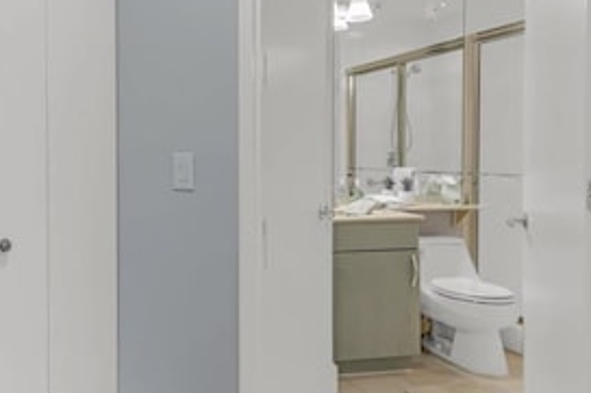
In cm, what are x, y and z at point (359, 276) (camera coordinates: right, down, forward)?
(28, 42, 306)

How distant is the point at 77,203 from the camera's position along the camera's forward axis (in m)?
1.57

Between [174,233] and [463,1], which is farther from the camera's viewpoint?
[463,1]

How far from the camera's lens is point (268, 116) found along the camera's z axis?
1858mm

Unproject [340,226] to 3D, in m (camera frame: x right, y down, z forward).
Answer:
(0.18, 0.15, 3.01)

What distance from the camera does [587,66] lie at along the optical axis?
1.55 m

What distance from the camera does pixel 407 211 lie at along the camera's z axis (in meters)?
3.73

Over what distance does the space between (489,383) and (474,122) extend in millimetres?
1694

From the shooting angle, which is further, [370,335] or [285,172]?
[370,335]

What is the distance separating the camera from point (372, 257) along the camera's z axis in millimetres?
3083

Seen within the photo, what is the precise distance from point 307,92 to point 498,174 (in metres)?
2.00

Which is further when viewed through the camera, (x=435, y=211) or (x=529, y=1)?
(x=435, y=211)

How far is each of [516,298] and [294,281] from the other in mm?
1614

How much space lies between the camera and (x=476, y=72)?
157 inches

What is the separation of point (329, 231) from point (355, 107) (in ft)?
6.34

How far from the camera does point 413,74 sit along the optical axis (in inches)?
168

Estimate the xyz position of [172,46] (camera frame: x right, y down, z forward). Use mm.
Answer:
(-419, -505, 1685)

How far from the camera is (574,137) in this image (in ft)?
5.57

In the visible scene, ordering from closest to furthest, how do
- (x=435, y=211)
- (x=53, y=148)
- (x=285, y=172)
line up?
(x=53, y=148) → (x=285, y=172) → (x=435, y=211)

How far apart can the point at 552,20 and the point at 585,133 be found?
50 centimetres

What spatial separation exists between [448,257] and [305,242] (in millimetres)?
1753

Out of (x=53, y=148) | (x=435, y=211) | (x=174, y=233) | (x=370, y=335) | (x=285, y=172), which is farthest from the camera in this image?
(x=435, y=211)

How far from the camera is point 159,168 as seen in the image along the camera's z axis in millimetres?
1741
